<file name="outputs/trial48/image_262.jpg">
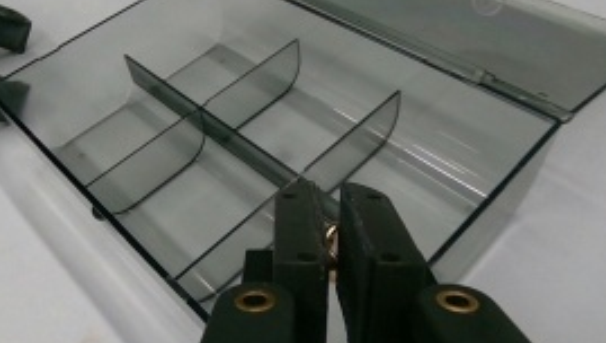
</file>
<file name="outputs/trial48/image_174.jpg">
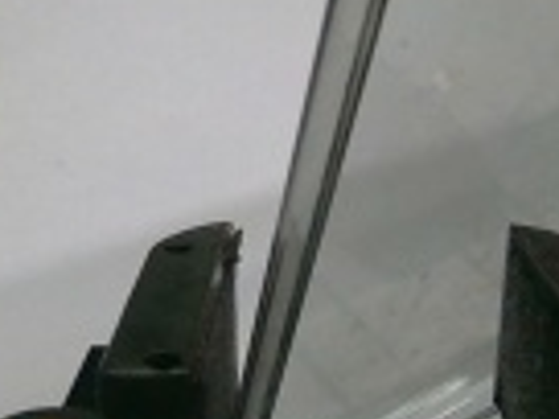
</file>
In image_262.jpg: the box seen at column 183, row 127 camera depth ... 20.6 centimeters
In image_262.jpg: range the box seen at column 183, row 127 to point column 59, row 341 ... 9.6 centimeters
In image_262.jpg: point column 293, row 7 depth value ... 21.9 centimeters
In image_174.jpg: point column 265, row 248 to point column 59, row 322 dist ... 5.4 centimeters
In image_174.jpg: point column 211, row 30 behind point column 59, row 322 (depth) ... 8.0 centimeters
